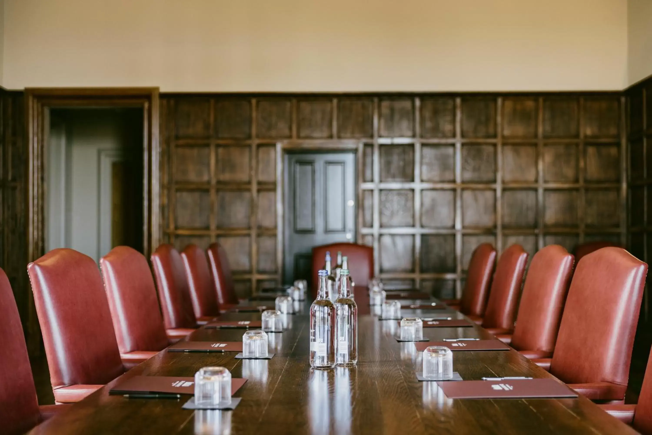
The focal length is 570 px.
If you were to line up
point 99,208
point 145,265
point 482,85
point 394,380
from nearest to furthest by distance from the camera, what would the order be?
point 394,380 → point 145,265 → point 482,85 → point 99,208

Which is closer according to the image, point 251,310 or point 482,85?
point 251,310

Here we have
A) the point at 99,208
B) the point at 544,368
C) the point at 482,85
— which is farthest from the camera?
the point at 99,208

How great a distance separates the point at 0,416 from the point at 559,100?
5589 mm

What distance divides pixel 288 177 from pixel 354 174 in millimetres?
677

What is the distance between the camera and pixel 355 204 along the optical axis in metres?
5.82

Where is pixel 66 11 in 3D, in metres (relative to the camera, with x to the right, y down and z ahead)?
(-2.61, -2.06, 5.77)

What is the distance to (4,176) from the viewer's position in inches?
225

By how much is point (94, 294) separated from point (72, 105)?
435 cm

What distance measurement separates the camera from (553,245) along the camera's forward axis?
2609mm

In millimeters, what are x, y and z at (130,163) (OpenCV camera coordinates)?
(-2729, -755, 8000)

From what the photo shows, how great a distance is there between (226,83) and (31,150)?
2043 millimetres

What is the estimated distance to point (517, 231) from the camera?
5.71m

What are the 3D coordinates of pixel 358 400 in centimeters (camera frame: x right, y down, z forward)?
(7, 42, 132)

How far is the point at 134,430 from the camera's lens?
44.2 inches

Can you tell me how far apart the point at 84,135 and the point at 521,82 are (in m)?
5.73

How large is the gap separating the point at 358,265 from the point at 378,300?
4.84 ft

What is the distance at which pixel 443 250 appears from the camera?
5.78 metres

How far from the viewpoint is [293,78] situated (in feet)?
18.8

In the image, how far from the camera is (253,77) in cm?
575

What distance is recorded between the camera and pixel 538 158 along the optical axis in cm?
571

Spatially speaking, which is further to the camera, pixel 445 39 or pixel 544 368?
pixel 445 39

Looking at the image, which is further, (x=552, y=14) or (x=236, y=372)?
(x=552, y=14)
